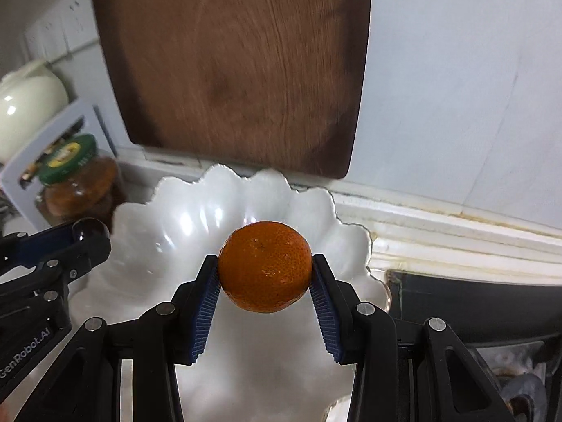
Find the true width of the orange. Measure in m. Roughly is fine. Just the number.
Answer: 0.04
